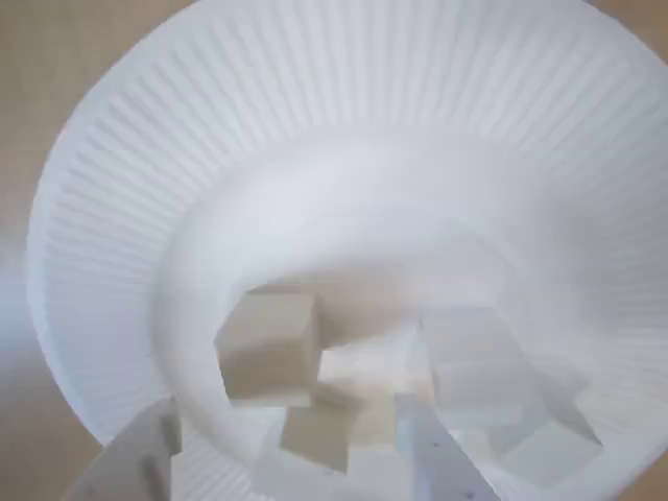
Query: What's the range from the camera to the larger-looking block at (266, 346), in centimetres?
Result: Looks like 8.5 cm.
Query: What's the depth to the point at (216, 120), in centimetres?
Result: 8.7 cm, roughly.
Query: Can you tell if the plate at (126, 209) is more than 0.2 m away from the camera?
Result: Nope
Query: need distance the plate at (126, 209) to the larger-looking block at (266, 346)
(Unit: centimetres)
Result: Best guess: 5.3 cm.
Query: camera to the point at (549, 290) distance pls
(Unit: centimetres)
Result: It's about 10.3 cm away.
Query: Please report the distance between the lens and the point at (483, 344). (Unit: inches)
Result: The camera is 3.7 in from the point at (483, 344).
